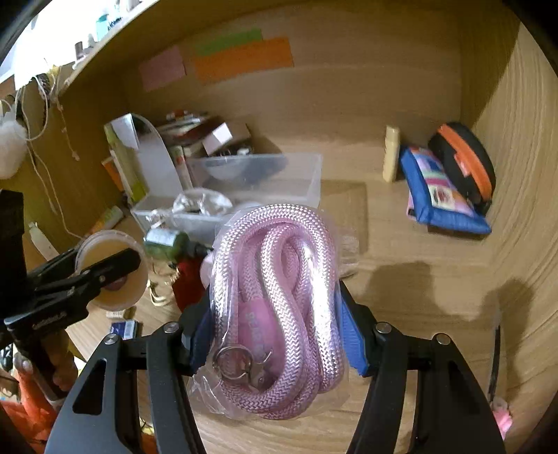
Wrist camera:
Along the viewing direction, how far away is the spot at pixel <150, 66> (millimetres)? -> approximately 342mm
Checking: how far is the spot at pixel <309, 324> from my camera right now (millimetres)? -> approximately 103mm
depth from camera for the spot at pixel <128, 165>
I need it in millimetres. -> approximately 390mm
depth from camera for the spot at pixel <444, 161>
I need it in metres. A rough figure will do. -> approximately 0.23m
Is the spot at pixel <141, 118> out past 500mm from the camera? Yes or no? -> no
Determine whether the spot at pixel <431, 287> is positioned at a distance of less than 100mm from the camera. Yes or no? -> no
